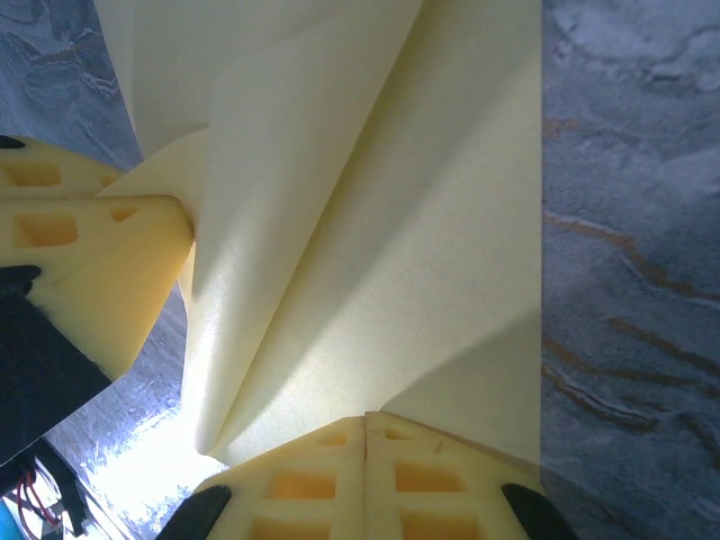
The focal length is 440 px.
Is the spot at column 521, row 86 or the spot at column 461, row 443 the nearer one? Tell me briefly.

Going with the spot at column 521, row 86.

Please verify whether the lens is less than 200 millimeters from the spot at column 380, row 440.

yes

Is the spot at column 87, row 34 or the spot at column 278, row 467 the nearer one? Answer in a sentence.

The spot at column 278, row 467 is in front.

Give the depth of the spot at column 372, row 277 relative to the camera. Report lengths in mm. Answer in a sentence.

It's roughly 79 millimeters from the lens.

What's the depth of the spot at column 429, row 416 in this frame in mm? Tell me briefly.

Depth: 83 millimeters.

